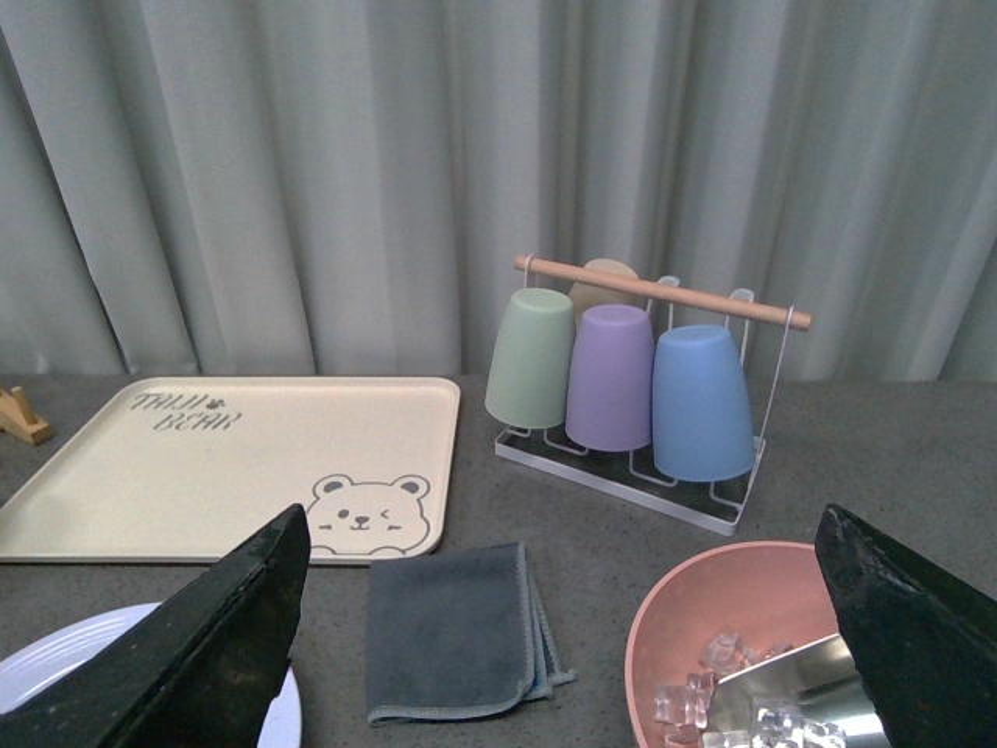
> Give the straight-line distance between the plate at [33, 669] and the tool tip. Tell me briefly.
45.0 cm away.
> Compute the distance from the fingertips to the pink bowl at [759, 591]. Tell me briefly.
33.3 cm from the fingertips.
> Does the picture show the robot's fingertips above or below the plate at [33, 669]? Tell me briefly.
In the picture, the robot's fingertips are above the plate at [33, 669].
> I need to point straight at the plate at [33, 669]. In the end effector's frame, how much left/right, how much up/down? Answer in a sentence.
It's 30.5 cm left and 28.4 cm down in the gripper's frame.
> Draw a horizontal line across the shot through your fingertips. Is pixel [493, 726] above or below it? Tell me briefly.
Pixel [493, 726] appears below the fingertips in the shot.
